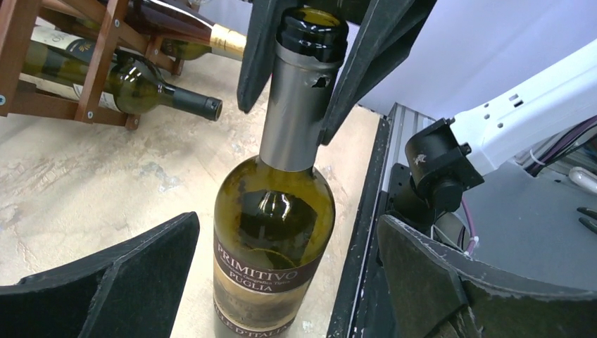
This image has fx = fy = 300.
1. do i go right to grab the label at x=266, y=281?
no
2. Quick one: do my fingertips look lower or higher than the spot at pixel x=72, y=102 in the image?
lower
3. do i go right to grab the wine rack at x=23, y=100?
no
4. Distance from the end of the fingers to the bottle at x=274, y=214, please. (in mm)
about 13 mm
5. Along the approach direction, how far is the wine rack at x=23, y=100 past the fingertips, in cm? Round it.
about 13 cm
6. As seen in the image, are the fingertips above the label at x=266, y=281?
yes
